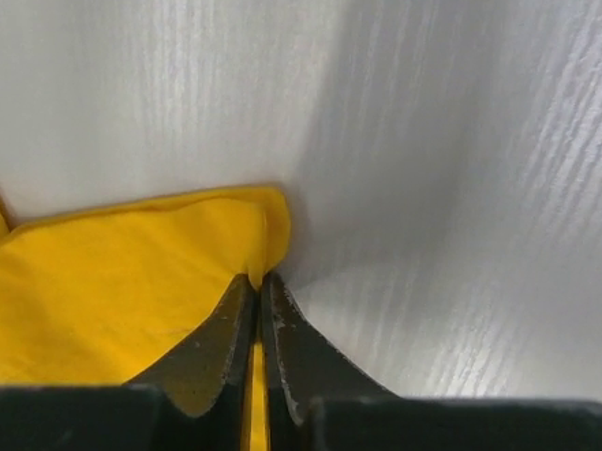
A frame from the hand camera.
From the camera, how far is the spot at (523,143)? Measure in inches. Round it. Write numbers in words.
Answer: Four inches.
The spot at (598,327) and the spot at (523,143): distance? Measure in inches. Round it. Write numbers in words.
Answer: Two inches.
Measured from the camera, is the spot at (397,245) farther than the spot at (501,86)? True or false?
Answer: True.
Which sits further from the lens, the spot at (285,286) or the spot at (325,82)?
Answer: The spot at (285,286).
